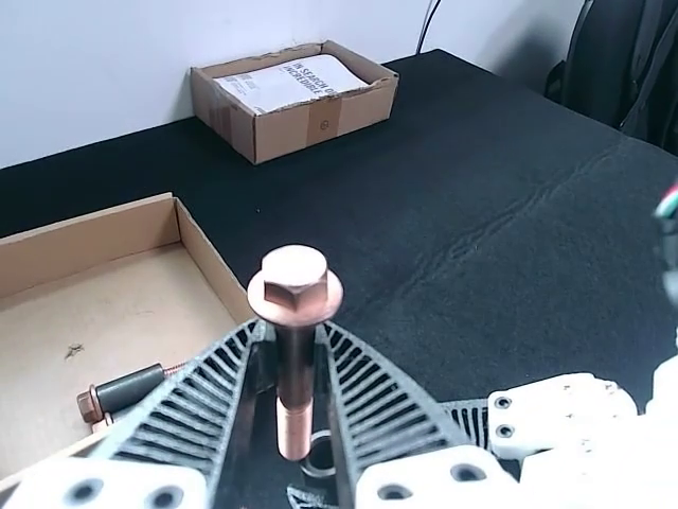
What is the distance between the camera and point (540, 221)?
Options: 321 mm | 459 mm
459 mm
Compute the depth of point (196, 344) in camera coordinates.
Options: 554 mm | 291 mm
291 mm
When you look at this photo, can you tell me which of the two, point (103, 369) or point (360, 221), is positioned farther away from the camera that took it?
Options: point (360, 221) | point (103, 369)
point (360, 221)
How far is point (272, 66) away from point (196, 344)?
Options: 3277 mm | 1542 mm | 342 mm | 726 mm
342 mm
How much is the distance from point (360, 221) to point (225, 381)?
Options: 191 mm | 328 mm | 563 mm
328 mm
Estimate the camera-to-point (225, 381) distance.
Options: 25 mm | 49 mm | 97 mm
97 mm
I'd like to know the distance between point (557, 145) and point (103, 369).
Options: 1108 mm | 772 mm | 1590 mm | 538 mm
538 mm
